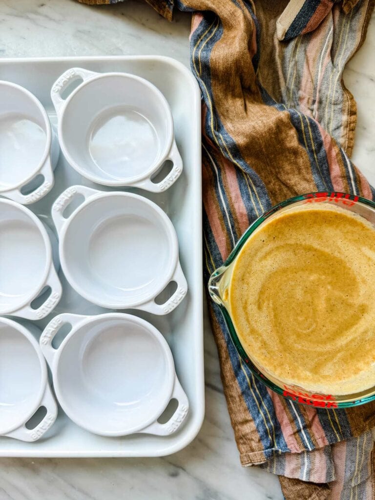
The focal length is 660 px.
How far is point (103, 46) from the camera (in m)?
0.580
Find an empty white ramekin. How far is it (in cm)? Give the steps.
Pixel: (114, 375)
Edges: (47, 326), (182, 423)
Size in the image = sqrt((182 - 47)^2 + (423 - 326)^2) = 166 px
Real size ≈ 13.9 cm
Depth = focal length * real size / size in the image = 660 * 13.9 / 166 = 55.3 cm
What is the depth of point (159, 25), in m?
0.579
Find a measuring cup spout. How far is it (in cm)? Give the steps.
Pixel: (217, 285)
Edges: (216, 303), (219, 267)
Size in the image = sqrt((219 - 216)^2 + (303 - 267)^2) = 36 px
Real size ≈ 2.8 cm
Depth = focal length * real size / size in the image = 660 * 2.8 / 36 = 51.3 cm
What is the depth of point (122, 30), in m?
0.580
